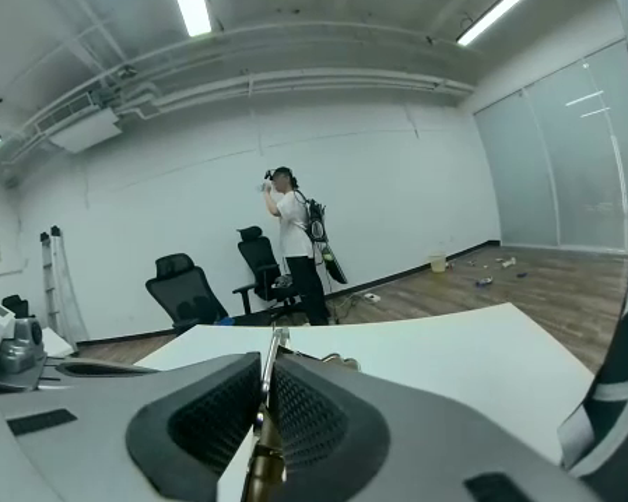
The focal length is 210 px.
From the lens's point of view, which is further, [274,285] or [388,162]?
[388,162]

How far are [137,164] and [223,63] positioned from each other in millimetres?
1700

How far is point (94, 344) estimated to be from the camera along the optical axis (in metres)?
1.822

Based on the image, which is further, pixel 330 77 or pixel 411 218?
pixel 411 218

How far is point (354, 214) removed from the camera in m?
2.743

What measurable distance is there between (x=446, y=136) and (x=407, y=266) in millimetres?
2295

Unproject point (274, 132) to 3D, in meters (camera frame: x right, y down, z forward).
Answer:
(-0.444, -1.502, 2.402)

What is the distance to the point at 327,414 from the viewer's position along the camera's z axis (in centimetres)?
8.3

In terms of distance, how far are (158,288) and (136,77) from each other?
7.725ft

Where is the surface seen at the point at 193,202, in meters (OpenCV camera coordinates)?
(-1.408, -0.592, 2.186)

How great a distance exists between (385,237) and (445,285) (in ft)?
3.216

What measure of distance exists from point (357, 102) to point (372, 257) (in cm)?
220.6

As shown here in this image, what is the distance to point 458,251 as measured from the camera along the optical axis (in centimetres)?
331.0

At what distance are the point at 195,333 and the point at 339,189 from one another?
2.444 metres

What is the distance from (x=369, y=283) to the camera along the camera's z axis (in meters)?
2.871

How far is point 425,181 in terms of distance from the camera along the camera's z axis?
302.8 cm

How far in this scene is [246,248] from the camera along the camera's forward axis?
2.176 meters

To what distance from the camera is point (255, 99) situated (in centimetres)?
230.3

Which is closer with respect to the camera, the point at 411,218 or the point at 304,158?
the point at 304,158

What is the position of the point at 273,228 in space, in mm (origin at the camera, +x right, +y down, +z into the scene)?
(-479, -268, 2474)

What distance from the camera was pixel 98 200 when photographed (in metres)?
1.808
